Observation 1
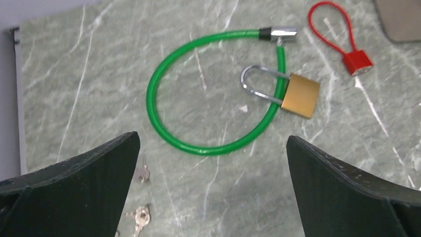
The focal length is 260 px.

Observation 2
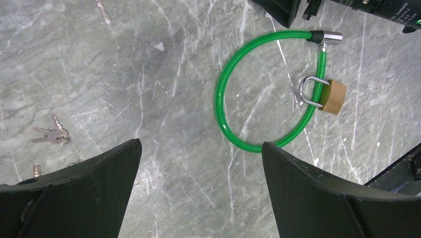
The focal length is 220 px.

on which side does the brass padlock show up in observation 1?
right
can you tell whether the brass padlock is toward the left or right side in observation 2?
right
